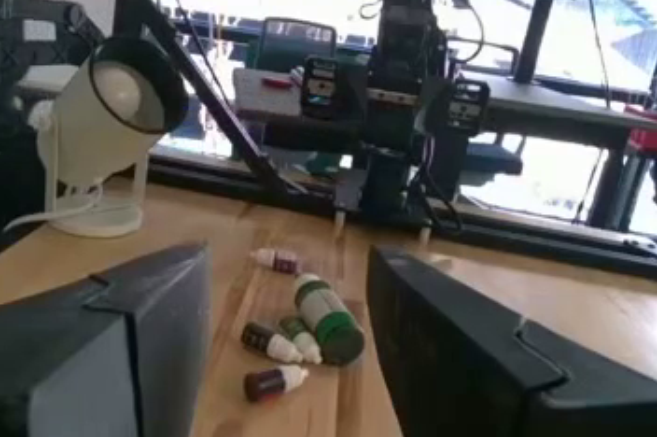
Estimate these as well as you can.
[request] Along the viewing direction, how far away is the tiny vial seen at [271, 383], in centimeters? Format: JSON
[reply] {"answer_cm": 41}
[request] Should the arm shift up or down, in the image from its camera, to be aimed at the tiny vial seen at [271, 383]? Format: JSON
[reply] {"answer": "down"}
